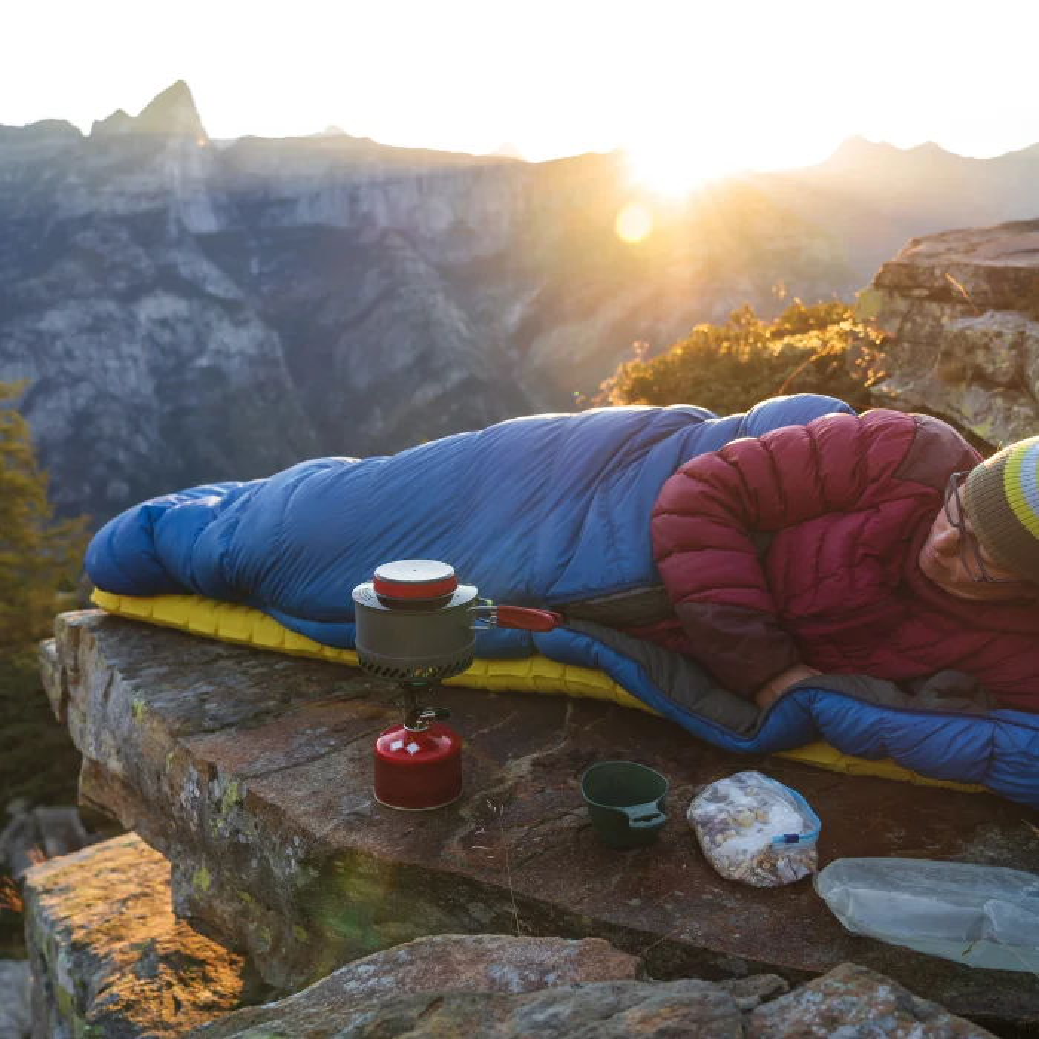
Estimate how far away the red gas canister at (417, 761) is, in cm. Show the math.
Edges: (373, 766), (462, 766)
Real size ≈ 22.1 cm
Size in the image = 462 - 373 = 89 px
Focal length ≈ 890 px
Depth = focal length * real size / size in the image = 890 * 22.1 / 89 = 221.0 cm
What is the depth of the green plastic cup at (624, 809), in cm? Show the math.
Edges: (581, 790), (668, 790)
Real size ≈ 19.9 cm
Size in the image = 668 - 581 = 87 px
Depth = focal length * real size / size in the image = 890 * 19.9 / 87 = 203.6 cm
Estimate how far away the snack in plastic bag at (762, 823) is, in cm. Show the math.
Edges: (689, 824), (821, 824)
Real size ≈ 28.5 cm
Size in the image = 821 - 689 = 132 px
Depth = focal length * real size / size in the image = 890 * 28.5 / 132 = 192.2 cm
